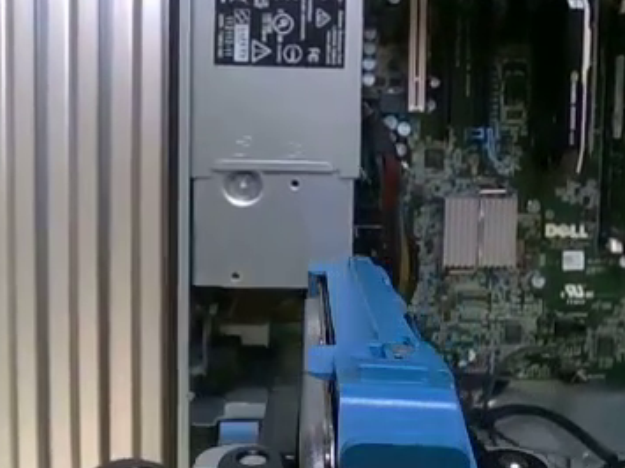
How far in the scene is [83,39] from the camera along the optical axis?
0.420 meters

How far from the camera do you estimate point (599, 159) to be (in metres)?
0.414

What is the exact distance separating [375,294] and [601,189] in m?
0.293

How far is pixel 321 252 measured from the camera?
10.73 inches

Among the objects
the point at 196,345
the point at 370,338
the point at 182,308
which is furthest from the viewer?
the point at 196,345

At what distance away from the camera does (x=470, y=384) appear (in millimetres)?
426

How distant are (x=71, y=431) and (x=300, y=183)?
0.884ft

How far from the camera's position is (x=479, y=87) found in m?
0.407

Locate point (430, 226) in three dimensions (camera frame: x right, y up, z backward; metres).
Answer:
(0.070, 0.005, -0.415)

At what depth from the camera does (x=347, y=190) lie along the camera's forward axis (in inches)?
10.64

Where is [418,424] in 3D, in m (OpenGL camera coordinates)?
(0.016, -0.029, -0.107)

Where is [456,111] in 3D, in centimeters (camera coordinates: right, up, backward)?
(8.5, 7.2, -40.9)

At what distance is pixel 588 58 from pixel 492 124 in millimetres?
79

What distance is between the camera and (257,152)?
0.267 m

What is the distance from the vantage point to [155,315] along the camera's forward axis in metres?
0.438

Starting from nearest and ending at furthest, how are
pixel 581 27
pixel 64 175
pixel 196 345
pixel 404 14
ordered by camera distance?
pixel 196 345 → pixel 581 27 → pixel 404 14 → pixel 64 175

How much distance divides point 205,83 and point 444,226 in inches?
7.66

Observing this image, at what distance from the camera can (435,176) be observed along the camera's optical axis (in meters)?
0.413

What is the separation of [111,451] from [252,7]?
0.309 metres

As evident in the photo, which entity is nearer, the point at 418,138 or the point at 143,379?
the point at 418,138

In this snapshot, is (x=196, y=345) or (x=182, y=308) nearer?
(x=182, y=308)

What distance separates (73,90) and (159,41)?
0.061 m
